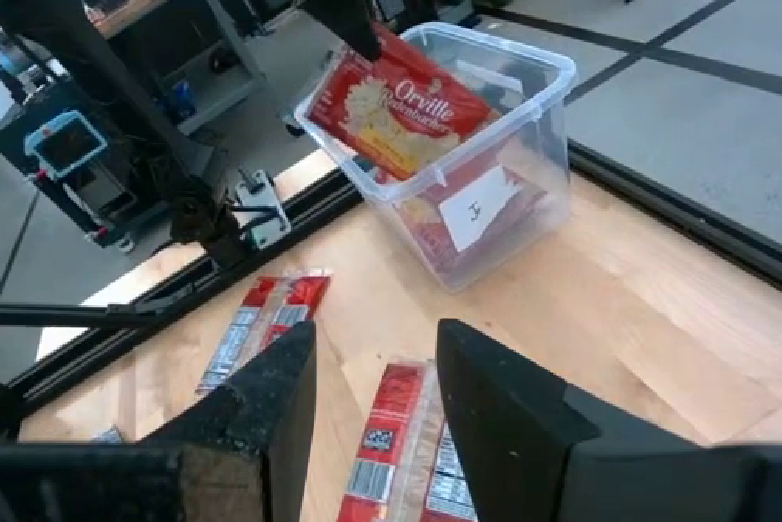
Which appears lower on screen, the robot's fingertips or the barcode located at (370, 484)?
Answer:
the barcode located at (370, 484)
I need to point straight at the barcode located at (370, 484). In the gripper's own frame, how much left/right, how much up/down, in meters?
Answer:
0.022 meters to the right, 0.231 meters down
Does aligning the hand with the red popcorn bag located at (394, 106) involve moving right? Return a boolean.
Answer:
true
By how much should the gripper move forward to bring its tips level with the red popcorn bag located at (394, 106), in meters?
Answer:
about 0.355 meters
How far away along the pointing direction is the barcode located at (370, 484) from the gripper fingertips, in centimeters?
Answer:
about 18.8 centimeters
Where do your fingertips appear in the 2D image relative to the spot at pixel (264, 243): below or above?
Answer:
below
